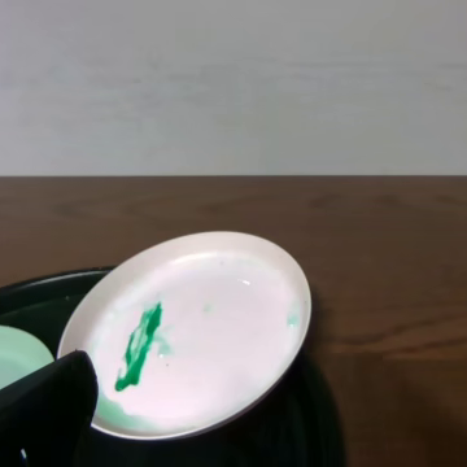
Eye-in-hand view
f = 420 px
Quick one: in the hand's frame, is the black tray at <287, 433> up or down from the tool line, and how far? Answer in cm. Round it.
Down: 15 cm
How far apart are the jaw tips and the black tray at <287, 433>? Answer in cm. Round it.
Around 19 cm
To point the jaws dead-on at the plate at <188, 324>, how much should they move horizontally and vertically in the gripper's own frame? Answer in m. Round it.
Left: 0.08 m and down: 0.13 m
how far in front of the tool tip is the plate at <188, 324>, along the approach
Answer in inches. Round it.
Around 8 in
